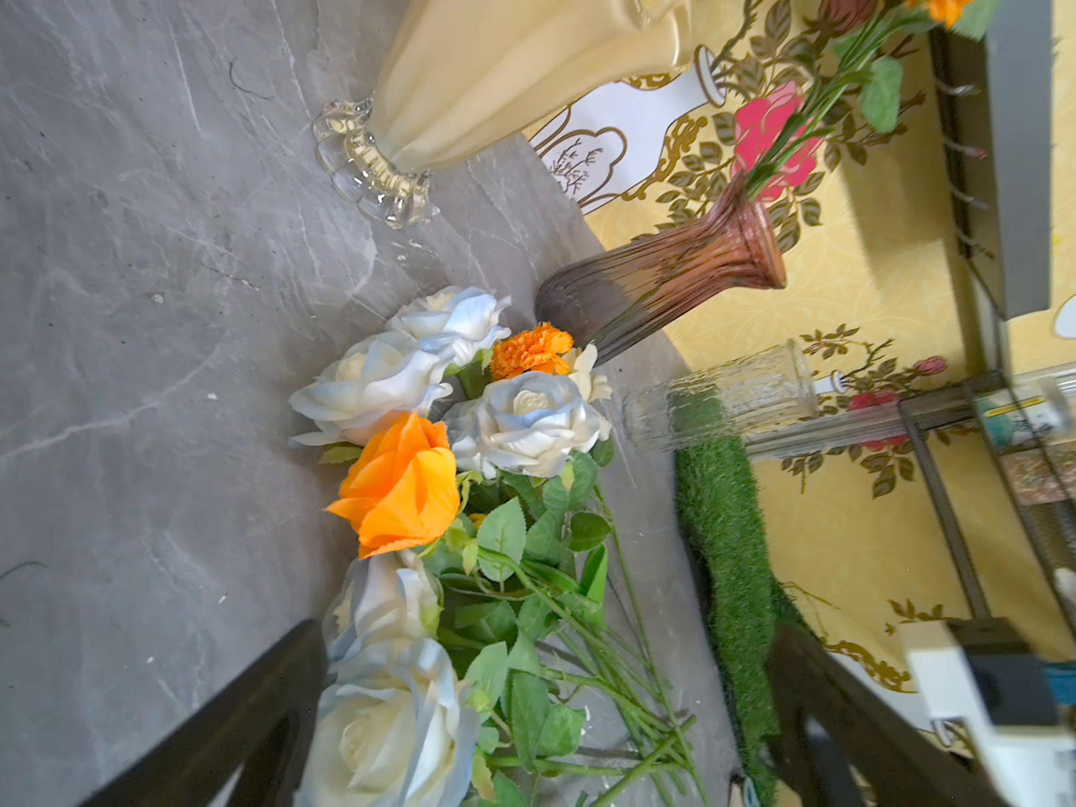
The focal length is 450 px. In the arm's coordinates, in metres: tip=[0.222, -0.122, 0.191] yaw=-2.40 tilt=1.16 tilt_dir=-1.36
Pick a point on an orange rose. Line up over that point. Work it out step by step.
Orange rose: pixel (399, 494)
Spot straight below the gripper: (228, 634)
Gap right in the image: about 0.030 m
Gap up in the image: about 0.054 m
Image right, in the arm's axes = (cos(yaw), sin(yaw)) = (cos(-2.40), sin(-2.40)) = (-0.737, -0.675)
Image up, in the arm's axes = (-sin(yaw), cos(yaw)) = (0.675, -0.737)
Move = gap right * image right + gap up * image up = 0.030 * (-0.737, -0.675) + 0.054 * (0.675, -0.737) = (0.014, -0.060) m
Target = tip + move = (0.222, -0.122) + (0.014, -0.060) = (0.236, -0.182) m
Distance to move = sqrt(0.014^2 + (-0.060)^2) = 0.062 m
Lined up before moving (within 0.02 m)? 0.062 >= 0.02, so no
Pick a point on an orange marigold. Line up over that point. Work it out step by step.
Orange marigold: pixel (529, 351)
Spot straight below the gripper: (228, 634)
Gap right in the image: about 0.152 m
Gap up in the image: about 0.189 m
Image right, in the arm's axes = (cos(yaw), sin(yaw)) = (cos(-2.40), sin(-2.40)) = (-0.737, -0.675)
Image up, in the arm's axes = (-sin(yaw), cos(yaw)) = (0.675, -0.737)
Move = gap right * image right + gap up * image up = 0.152 * (-0.737, -0.675) + 0.189 * (0.675, -0.737) = (0.016, -0.242) m
Target = tip + move = (0.222, -0.122) + (0.016, -0.242) = (0.238, -0.364) m
Distance to move = sqrt(0.016^2 + (-0.242)^2) = 0.243 m
Lined up before moving (within 0.02 m)? 0.243 >= 0.02, so no
